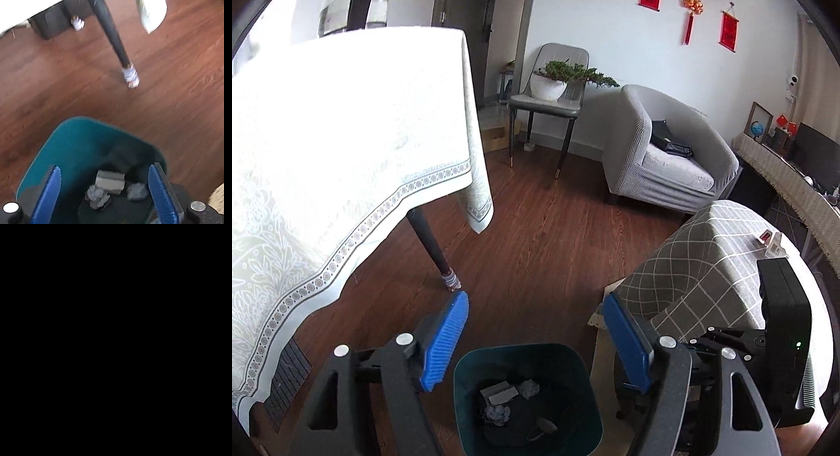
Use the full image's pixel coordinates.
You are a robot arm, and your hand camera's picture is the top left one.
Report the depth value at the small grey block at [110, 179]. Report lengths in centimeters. Seen from the camera, the small grey block at [110, 179] lies at a depth of 52.4 cm.
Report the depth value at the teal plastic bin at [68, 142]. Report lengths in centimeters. Seen from the camera, the teal plastic bin at [68, 142] lies at a depth of 42.3 cm.
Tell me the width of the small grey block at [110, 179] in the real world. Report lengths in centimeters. The span of the small grey block at [110, 179] from edge to edge is 7.6 cm.
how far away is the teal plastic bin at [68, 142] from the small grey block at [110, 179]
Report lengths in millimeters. The distance of the small grey block at [110, 179] from the teal plastic bin at [68, 142] is about 177 mm.
